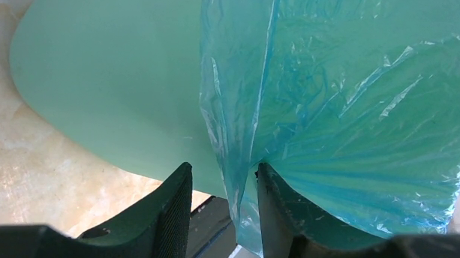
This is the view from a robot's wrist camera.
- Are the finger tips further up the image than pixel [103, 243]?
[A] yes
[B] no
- [A] yes
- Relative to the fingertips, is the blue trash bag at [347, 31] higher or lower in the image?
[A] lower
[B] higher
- [B] higher
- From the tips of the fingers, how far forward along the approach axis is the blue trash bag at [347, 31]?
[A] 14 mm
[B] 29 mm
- [B] 29 mm
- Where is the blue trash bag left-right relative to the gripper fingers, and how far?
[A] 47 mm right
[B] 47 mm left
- [A] 47 mm right
